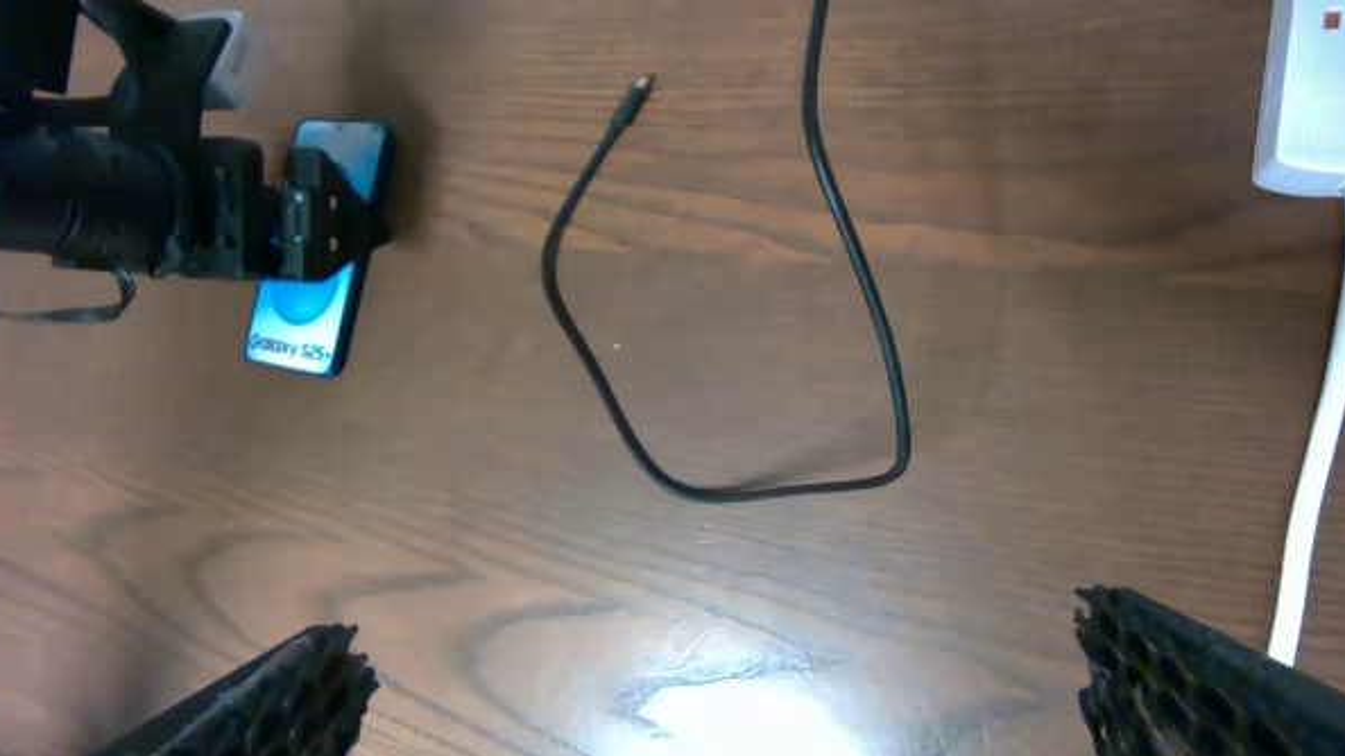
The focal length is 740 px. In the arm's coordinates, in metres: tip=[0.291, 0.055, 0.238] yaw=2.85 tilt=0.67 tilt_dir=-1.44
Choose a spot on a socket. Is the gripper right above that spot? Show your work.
Socket: pixel (1339, 91)
Going straight down, the gripper lands at: (870, 573)
Offset right in the image: about 0.179 m
Offset up in the image: about 0.181 m
Image right, in the arm's axes = (cos(yaw), sin(yaw)) = (cos(2.85), sin(2.85)) = (-0.958, 0.287)
Image up, in the arm's axes = (-sin(yaw), cos(yaw)) = (-0.287, -0.958)
Move = offset right * image right + offset up * image up = 0.179 * (-0.958, 0.287) + 0.181 * (-0.287, -0.958) = (-0.223, -0.122) m
New position = tip + move = (0.291, 0.055) + (-0.223, -0.122) = (0.068, -0.067) m
Distance to move = sqrt((-0.223)^2 + (-0.122)^2) = 0.254 m
Lined up (within 0.02 m)? 0.254 >= 0.02, so no
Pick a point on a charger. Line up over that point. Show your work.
Charger: pixel (718, 492)
Going straight down, the gripper lands at: (870, 573)
Offset right in the image: about -0.070 m
Offset up in the image: about 0.038 m
Image right, in the arm's axes = (cos(yaw), sin(yaw)) = (cos(2.85), sin(2.85)) = (-0.958, 0.287)
Image up, in the arm's axes = (-sin(yaw), cos(yaw)) = (-0.287, -0.958)
Move = offset right * image right + offset up * image up = -0.070 * (-0.958, 0.287) + 0.038 * (-0.287, -0.958) = (0.056, -0.056) m
New position = tip + move = (0.291, 0.055) + (0.056, -0.056) = (0.347, -0.001) m
Distance to move = sqrt(0.056^2 + (-0.056)^2) = 0.079 m
Lined up before moving (within 0.02 m)? 0.079 >= 0.02, so no
